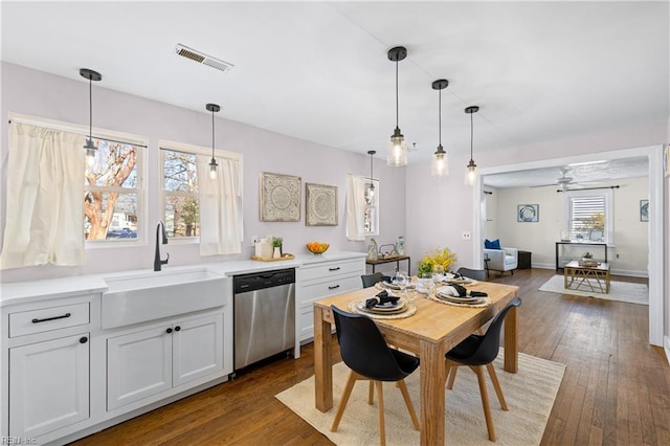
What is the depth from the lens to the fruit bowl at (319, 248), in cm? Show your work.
Edge pixels: (305, 246), (329, 246)
True size across the line of sight ≈ 30.8 cm
Size in the image = 329 − 305 = 24 px
Focal length ≈ 290 px
Depth = focal length × true size ÷ size in the image = 290 × 30.8 ÷ 24 = 372.2 cm
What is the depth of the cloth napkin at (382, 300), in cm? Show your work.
Edge pixels: (365, 303), (400, 298)
True size across the line of sight ≈ 23.4 cm
Size in the image = √((400 − 365)² + (303 − 298)²) = 35 px
Depth = focal length × true size ÷ size in the image = 290 × 23.4 ÷ 35 = 193.9 cm
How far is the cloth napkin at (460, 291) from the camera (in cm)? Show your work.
Edge pixels: (439, 290), (487, 294)
True size across the line of sight ≈ 35.7 cm
Size in the image = √((487 − 439)² + (294 − 290)²) = 48 px
Depth = focal length × true size ÷ size in the image = 290 × 35.7 ÷ 48 = 215.7 cm
